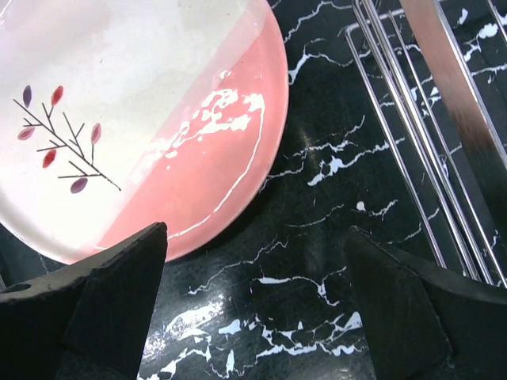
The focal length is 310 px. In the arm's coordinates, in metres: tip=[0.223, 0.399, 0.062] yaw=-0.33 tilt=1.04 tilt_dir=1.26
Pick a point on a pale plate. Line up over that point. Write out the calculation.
Pale plate: pixel (143, 107)
Spot straight below the gripper: (256, 236)
Error right in the image ≈ -0.072 m
Error up in the image ≈ 0.082 m
Image right, in the arm's axes = (cos(yaw), sin(yaw)) = (cos(-0.33), sin(-0.33)) = (0.946, -0.324)
Image up, in the arm's axes = (-sin(yaw), cos(yaw)) = (0.324, 0.946)
Move = error right × image right + error up × image up = -0.072 × (0.946, -0.324) + 0.082 × (0.324, 0.946) = (-0.042, 0.101) m
Goal = tip + move = (0.223, 0.399) + (-0.042, 0.101) = (0.181, 0.500) m
Length of the move = √((-0.042)² + 0.101²) = 0.109 m
Lined up already (within 0.02 m)? 0.109 ≥ 0.02, so no
